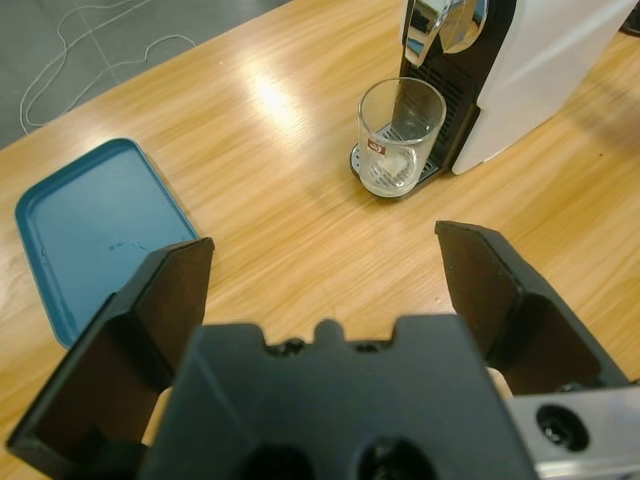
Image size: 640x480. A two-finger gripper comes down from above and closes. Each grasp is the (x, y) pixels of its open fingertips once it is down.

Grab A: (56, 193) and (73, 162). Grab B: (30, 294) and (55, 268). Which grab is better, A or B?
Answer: B

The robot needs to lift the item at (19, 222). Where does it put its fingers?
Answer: [[57, 167], [73, 187]]

